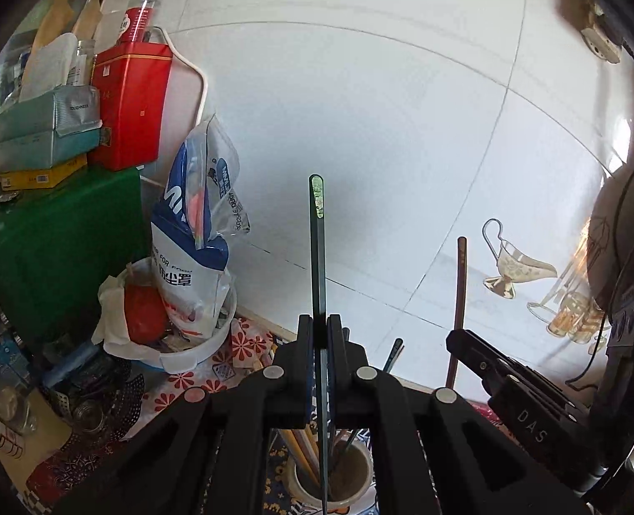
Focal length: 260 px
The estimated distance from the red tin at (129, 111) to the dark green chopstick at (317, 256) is 14 inches.
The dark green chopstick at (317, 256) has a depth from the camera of 5 inches.
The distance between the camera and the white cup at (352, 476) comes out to 8 inches.
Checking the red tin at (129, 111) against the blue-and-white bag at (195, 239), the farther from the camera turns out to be the red tin.
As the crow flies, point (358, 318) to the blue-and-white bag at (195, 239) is 10 inches.
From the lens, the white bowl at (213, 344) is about 12 inches away.
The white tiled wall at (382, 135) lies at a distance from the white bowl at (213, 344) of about 13 inches.
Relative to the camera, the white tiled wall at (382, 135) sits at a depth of 9 inches.
